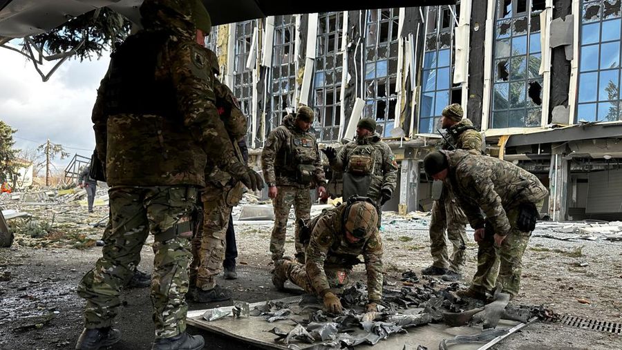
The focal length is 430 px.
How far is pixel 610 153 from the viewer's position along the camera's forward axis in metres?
15.3

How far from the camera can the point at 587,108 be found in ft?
50.0

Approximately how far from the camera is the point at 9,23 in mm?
3443

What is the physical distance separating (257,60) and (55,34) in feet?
64.5

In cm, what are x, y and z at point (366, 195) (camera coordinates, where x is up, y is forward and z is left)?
(-25, 552, -71)

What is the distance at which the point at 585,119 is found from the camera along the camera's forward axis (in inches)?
596

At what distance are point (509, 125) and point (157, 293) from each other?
17.0 metres

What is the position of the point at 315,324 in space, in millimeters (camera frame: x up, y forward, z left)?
(-1003, 2906, -30)

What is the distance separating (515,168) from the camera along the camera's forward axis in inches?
153

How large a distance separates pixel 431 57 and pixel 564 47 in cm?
509

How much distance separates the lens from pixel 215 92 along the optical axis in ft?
8.80

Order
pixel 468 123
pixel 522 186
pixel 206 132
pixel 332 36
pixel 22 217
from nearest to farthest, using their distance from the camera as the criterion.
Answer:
pixel 206 132 → pixel 522 186 → pixel 468 123 → pixel 22 217 → pixel 332 36

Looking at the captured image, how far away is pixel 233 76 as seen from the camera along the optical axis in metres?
25.5

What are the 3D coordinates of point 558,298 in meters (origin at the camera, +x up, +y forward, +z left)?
(-1.24, 4.37, -2.49)

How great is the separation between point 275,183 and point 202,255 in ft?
5.54

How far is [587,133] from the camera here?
15094 mm

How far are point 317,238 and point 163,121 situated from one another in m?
1.64

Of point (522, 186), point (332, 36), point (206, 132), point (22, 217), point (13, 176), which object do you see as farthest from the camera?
point (13, 176)

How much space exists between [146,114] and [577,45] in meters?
17.1

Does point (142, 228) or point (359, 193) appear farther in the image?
point (359, 193)

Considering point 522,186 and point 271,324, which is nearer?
point 271,324

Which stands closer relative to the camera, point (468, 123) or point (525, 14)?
point (468, 123)

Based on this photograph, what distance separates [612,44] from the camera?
588 inches
